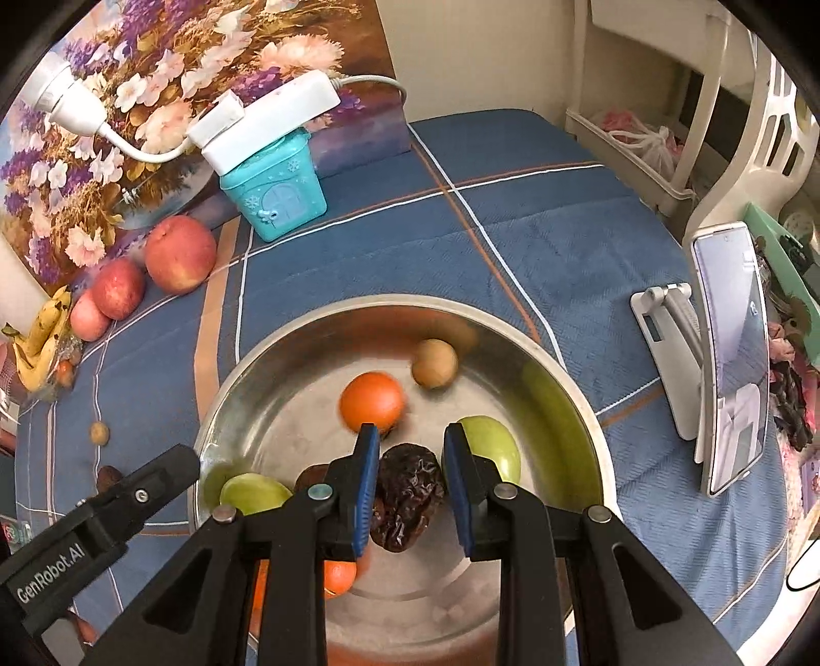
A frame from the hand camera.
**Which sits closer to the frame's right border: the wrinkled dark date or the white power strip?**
the wrinkled dark date

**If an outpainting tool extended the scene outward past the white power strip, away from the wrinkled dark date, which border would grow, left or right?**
left

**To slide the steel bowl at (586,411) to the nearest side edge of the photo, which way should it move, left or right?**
right

